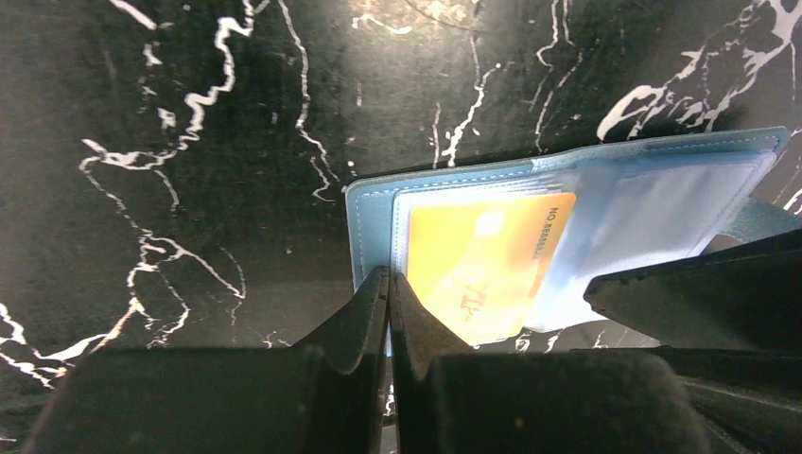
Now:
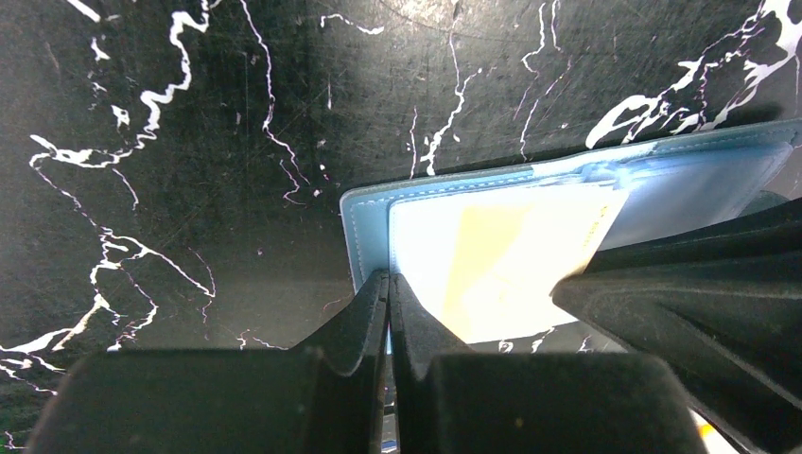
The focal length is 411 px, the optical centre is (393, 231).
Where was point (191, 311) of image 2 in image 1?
[221, 313]
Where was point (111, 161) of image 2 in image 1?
[154, 162]
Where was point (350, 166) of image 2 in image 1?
[377, 162]
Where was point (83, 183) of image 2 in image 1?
[128, 186]
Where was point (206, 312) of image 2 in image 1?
[235, 314]
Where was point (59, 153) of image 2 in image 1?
[107, 156]
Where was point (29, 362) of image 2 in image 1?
[64, 370]
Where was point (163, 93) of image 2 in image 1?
[206, 95]
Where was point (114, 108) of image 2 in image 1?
[161, 111]
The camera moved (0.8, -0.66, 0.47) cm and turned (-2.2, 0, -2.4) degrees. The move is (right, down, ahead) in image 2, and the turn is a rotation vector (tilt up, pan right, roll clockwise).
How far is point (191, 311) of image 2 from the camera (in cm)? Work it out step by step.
Same point in image 1: (221, 313)
Lens distortion: small
With the camera's turn undone = (221, 313) rotated by (2.2, 0, 2.4) degrees = (219, 290)
Shift in x = 219 - 191 = 28 px
Pixels from centre = 219 - 393 = -174 px
Depth = (focal length × move right - pixels from centre × move ahead) / shift = (411 × 0.8 - (-174) × 0.47) / 28 = (328.8 - (-81.78)) / 28 = 410.58 / 28 = 14.7 cm
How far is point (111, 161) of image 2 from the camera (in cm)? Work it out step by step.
Same point in image 1: (154, 162)
Lens distortion: small
With the camera's turn undone = (154, 162) rotated by (2.2, 0, 2.4) degrees = (156, 136)
Shift in x = 156 - 111 = 45 px
Pixels from centre = 156 - 393 = -237 px
Depth = (focal length × move right - pixels from centre × move ahead) / shift = (411 × 0.8 - (-237) × 0.47) / 45 = (328.8 - (-111.39)) / 45 = 440.19 / 45 = 9.8 cm
